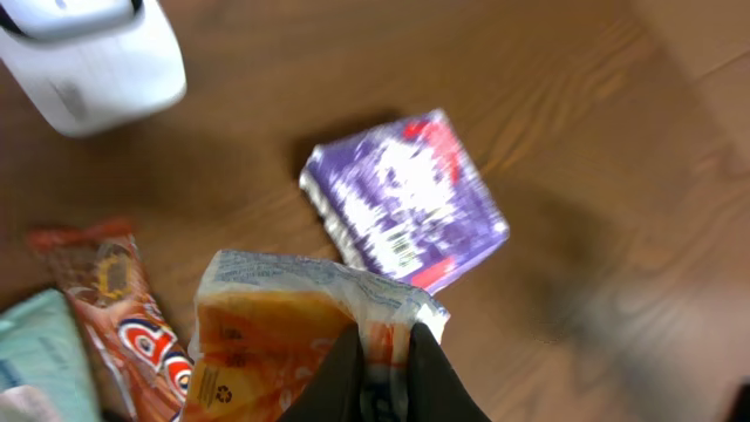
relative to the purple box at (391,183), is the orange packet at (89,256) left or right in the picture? Left.
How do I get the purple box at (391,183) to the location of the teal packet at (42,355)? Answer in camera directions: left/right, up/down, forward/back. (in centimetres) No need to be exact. Left: 18 centimeters, down: 9 centimeters, back: 8 centimeters.
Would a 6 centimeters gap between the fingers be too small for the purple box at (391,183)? Yes.
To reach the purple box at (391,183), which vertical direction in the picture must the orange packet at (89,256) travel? Up.
